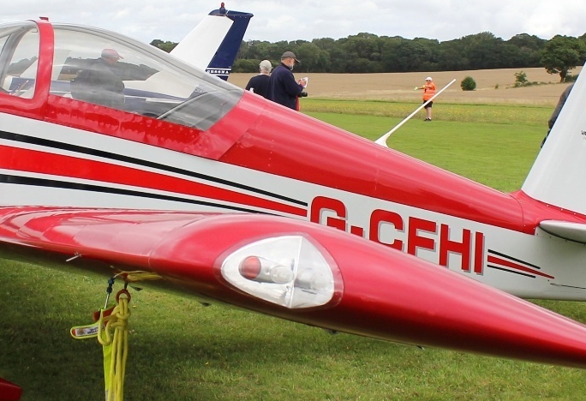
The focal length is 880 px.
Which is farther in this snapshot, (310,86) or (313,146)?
(310,86)

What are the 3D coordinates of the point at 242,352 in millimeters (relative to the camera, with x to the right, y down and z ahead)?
(-344, 1014, 5823)

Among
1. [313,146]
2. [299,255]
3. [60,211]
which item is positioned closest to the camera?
[299,255]

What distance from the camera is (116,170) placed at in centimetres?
467

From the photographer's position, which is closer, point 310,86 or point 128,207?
point 128,207

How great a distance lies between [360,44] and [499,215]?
68.8 m

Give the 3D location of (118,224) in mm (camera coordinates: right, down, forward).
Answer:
(-704, 95, 3492)

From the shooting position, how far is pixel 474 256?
17.8 feet

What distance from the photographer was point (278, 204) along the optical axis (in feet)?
16.3

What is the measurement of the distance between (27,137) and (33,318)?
2.10 meters

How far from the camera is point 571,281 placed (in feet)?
19.1

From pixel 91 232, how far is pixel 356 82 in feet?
189

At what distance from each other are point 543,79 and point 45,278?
59365mm

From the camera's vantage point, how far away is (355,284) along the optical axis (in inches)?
93.1

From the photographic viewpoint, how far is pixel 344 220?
16.7 ft

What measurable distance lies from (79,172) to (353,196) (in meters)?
1.57

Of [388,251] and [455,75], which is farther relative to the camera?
[455,75]

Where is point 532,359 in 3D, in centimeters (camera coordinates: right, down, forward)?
(61, 41, 232)

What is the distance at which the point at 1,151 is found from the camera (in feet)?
15.0

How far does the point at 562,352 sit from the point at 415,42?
76165 millimetres

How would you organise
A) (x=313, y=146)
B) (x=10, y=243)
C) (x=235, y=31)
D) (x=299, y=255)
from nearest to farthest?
(x=299, y=255) → (x=10, y=243) → (x=313, y=146) → (x=235, y=31)

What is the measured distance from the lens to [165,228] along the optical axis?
3.14 meters

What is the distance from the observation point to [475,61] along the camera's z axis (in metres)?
75.9
